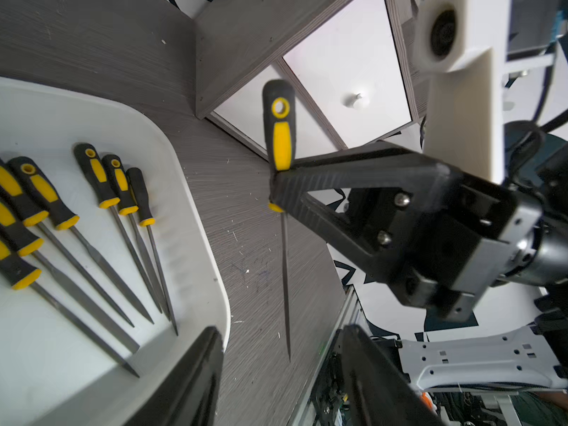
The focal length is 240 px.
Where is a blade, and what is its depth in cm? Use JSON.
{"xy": [34, 286], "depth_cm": 17.6}
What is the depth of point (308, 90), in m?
0.40
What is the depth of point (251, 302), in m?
0.38
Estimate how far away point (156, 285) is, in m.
0.25
